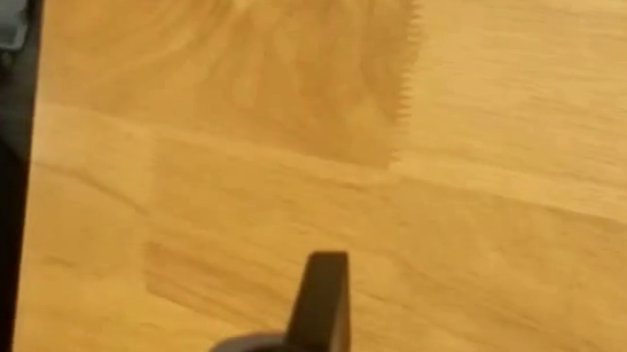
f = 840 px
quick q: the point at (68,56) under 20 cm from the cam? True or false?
False.
